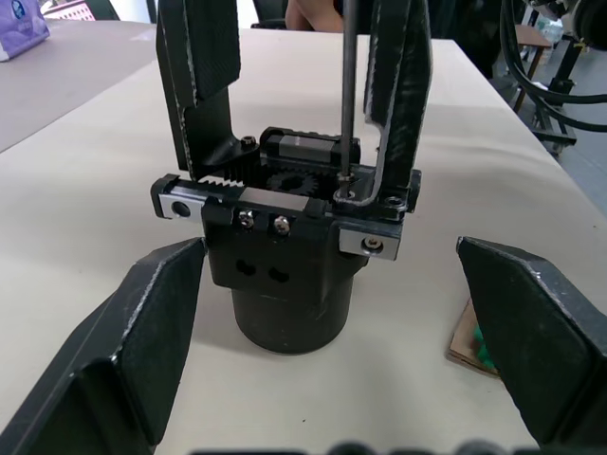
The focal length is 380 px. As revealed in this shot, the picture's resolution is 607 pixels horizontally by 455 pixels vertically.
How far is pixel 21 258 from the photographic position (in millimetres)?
182

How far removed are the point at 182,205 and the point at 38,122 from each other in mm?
269

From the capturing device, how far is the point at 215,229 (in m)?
0.100

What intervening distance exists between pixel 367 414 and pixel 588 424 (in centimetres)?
7.5

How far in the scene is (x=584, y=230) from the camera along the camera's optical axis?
201mm

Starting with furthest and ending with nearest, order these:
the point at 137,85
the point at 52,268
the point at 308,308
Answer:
1. the point at 137,85
2. the point at 52,268
3. the point at 308,308

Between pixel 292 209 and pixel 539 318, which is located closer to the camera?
pixel 539 318

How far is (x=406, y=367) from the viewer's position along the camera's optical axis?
13.7 centimetres

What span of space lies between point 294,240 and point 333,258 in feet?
0.046

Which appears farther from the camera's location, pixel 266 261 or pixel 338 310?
pixel 338 310

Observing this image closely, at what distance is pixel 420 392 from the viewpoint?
12.9 centimetres

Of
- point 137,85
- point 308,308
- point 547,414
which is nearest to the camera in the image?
point 547,414

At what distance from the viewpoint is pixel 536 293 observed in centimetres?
7.0

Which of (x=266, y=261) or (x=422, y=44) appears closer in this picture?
(x=422, y=44)

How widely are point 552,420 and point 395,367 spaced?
7.5cm

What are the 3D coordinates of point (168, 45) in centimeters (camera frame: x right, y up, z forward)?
(-3.1, 4.2, 8.8)

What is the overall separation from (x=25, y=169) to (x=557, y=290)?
29.7cm

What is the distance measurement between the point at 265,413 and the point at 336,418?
0.077ft

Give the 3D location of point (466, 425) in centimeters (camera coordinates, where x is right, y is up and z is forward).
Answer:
(5.4, -6.6, 12.1)

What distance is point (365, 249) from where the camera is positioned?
3.99 inches

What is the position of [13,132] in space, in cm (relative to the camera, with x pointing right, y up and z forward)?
(-22.2, 7.0, 28.9)

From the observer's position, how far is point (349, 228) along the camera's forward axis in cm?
9.8

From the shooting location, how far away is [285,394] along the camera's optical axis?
129 millimetres
